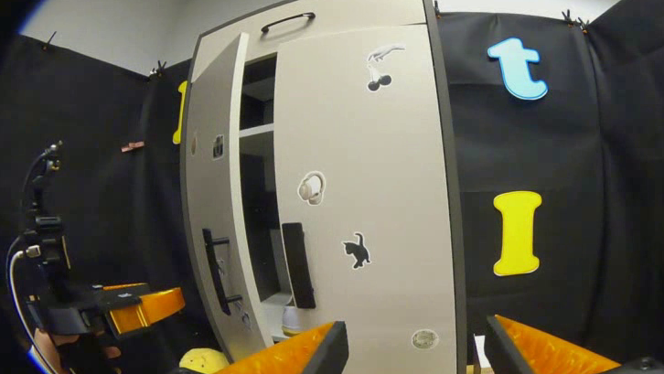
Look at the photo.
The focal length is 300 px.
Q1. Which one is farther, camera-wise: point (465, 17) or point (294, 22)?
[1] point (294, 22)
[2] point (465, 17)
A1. [2] point (465, 17)

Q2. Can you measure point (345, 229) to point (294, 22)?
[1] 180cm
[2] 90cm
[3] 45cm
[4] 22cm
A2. [3] 45cm

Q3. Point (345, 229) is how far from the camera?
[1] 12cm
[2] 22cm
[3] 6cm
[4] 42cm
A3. [4] 42cm

